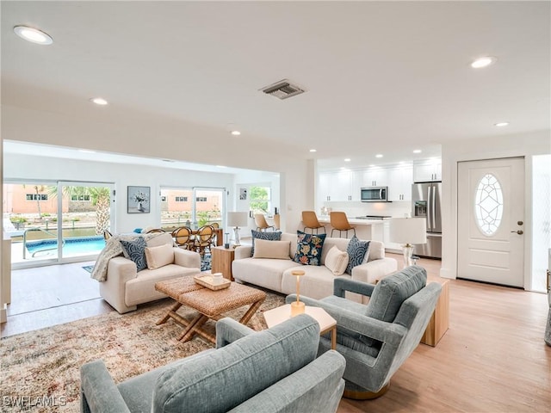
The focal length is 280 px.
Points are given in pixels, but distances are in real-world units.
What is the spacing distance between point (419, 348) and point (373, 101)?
8.01 ft

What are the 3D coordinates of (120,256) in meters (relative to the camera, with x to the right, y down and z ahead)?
(-2.09, 0.68, 3.83)

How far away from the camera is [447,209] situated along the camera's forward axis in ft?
16.5

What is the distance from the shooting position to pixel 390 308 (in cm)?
177

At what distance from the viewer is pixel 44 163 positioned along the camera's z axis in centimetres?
622

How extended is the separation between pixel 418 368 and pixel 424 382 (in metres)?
0.19

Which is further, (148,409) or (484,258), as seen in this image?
(484,258)

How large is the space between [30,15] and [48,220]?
6.25m

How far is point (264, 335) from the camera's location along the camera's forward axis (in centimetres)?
103

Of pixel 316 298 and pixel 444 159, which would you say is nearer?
pixel 316 298

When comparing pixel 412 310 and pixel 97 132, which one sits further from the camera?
pixel 97 132

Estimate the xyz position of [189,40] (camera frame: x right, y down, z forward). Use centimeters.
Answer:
(-55, -107, 182)

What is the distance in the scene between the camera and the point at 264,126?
12.7ft

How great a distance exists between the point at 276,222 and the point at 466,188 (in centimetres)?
441

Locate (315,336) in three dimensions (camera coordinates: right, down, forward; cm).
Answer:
(16, 53, 115)

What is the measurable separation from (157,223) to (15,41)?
6.83 m

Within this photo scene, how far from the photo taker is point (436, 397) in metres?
1.99

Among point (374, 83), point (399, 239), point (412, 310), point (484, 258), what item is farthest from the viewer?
point (484, 258)

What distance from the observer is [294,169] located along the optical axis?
21.3 feet

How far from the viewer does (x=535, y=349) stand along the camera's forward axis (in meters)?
2.62

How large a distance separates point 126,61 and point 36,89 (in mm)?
1204

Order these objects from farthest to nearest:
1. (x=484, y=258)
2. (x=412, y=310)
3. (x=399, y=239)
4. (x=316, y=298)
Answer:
(x=484, y=258) → (x=316, y=298) → (x=399, y=239) → (x=412, y=310)

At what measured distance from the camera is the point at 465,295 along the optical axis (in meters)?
4.13
